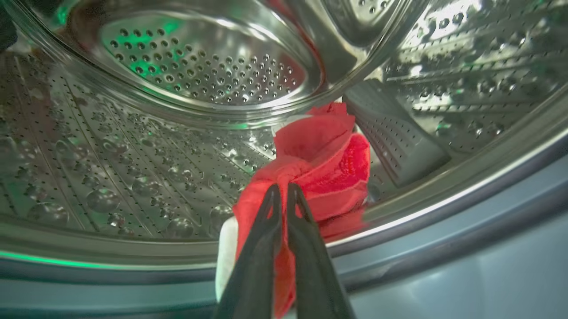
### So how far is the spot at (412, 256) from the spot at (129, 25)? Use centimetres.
It comes to 36.2 centimeters.

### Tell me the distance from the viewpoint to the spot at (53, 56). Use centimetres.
The spot at (53, 56) sits about 24.5 centimeters away.

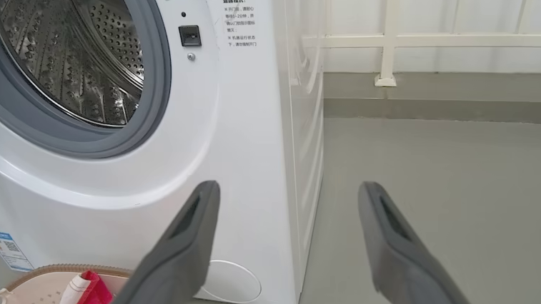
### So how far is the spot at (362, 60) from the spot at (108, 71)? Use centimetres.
It comes to 86.9 centimeters.

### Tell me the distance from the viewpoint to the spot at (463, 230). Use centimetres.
The spot at (463, 230) sits about 71.8 centimeters away.

